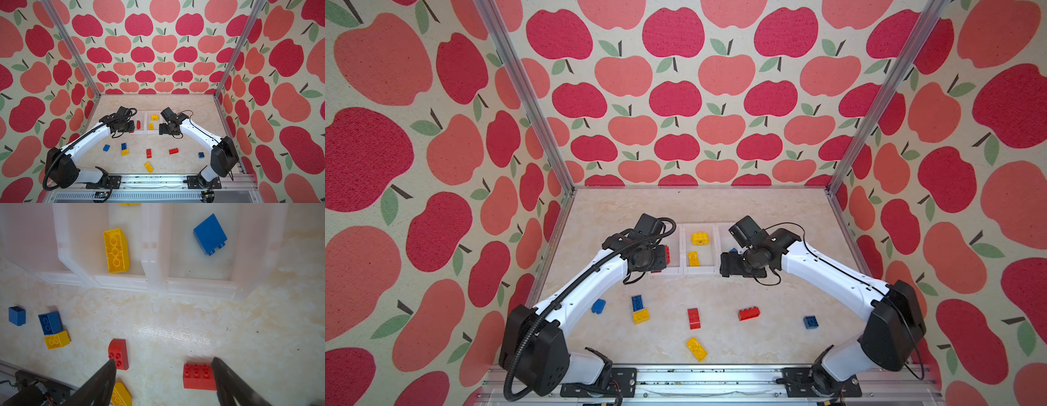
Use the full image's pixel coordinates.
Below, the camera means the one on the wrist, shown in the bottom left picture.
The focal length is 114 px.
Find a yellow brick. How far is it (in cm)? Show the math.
Pixel: (116, 250)
Opposite edges: (106, 252), (128, 249)
Size in the image = sqrt((128 - 106)**2 + (252 - 249)**2) = 22 px
True size ~ 3.7 cm
Distance from the camera = focal length * true size / size in the image = 114 * 3.7 / 22 = 19.2 cm
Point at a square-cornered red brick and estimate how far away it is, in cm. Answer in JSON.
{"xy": [198, 375], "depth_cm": 19.5}
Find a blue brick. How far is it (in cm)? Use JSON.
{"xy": [210, 234], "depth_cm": 16.2}
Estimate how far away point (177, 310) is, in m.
0.210
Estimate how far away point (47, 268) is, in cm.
22.4
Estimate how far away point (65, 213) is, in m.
0.140
